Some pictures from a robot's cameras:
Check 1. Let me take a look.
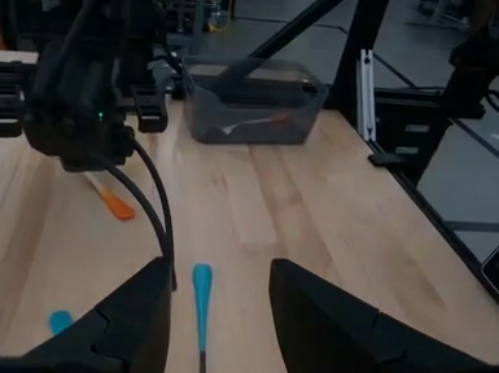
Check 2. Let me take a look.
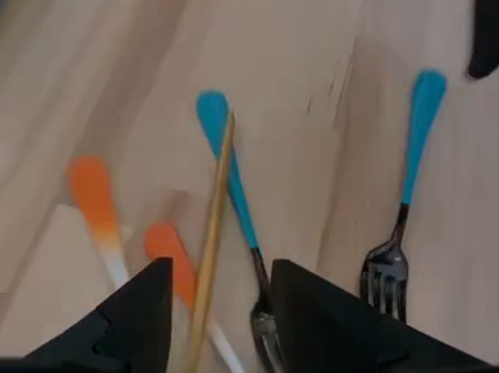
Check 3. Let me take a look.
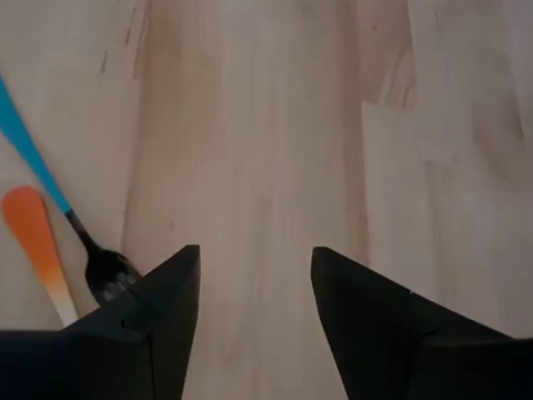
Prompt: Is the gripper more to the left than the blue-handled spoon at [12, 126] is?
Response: No.

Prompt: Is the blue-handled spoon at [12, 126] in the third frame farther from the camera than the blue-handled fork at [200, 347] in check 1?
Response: No.

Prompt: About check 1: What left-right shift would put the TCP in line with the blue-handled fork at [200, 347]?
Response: Left: 0.002 metres.

